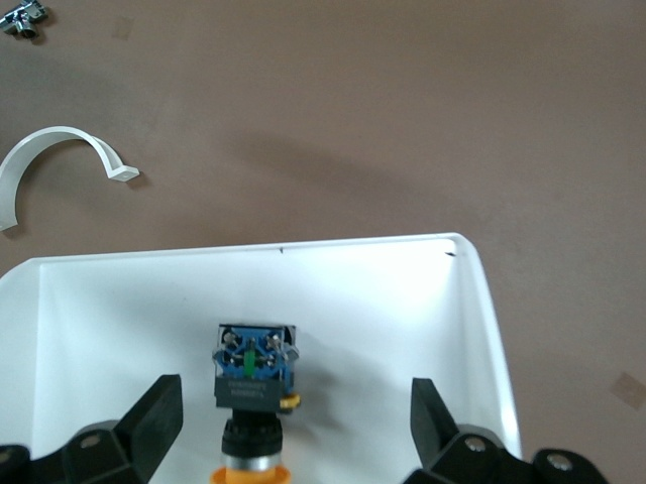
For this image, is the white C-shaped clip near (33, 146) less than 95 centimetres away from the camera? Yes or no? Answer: yes
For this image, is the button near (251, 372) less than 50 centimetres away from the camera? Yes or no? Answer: yes
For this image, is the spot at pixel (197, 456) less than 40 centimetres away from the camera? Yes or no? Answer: yes
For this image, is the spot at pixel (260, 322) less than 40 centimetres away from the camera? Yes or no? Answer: yes
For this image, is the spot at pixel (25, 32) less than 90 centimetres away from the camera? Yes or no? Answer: yes
